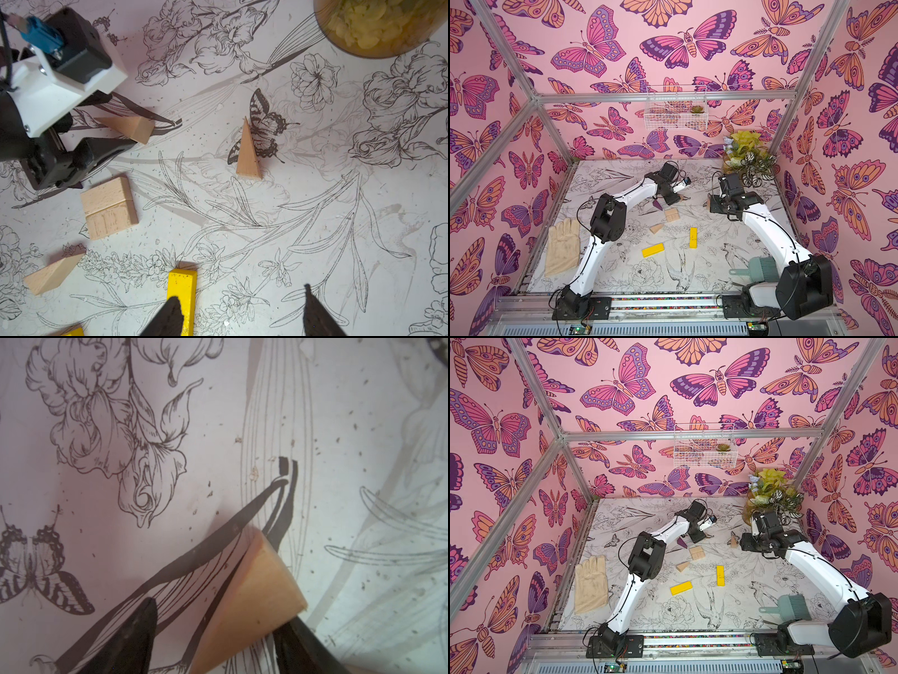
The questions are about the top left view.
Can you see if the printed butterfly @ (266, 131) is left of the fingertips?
no

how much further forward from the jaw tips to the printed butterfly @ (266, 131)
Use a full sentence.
Ignoring sideways offset, the printed butterfly @ (266, 131) is ahead of the fingertips along the gripper's axis by 195 mm.

